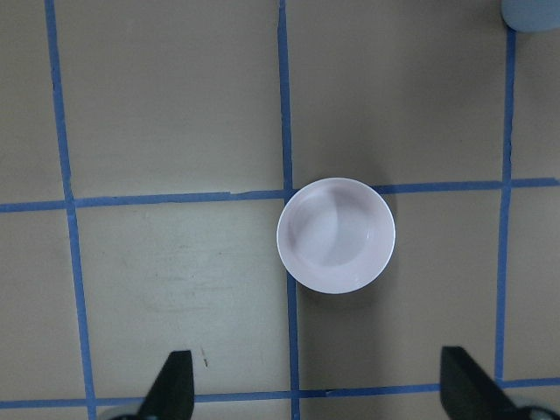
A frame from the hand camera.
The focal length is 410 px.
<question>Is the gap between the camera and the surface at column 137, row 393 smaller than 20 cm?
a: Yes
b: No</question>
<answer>b</answer>
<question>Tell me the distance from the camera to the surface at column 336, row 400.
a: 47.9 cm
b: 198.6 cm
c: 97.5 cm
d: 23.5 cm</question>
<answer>a</answer>
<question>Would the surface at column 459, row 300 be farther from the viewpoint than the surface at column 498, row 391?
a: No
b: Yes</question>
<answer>b</answer>
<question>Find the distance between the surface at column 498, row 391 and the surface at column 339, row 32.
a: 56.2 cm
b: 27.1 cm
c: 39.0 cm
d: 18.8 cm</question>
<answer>c</answer>
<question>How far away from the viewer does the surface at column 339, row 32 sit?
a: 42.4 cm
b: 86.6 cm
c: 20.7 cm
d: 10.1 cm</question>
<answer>a</answer>
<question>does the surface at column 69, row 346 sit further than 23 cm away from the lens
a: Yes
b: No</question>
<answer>a</answer>
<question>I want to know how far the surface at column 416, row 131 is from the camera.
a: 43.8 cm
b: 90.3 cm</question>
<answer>a</answer>
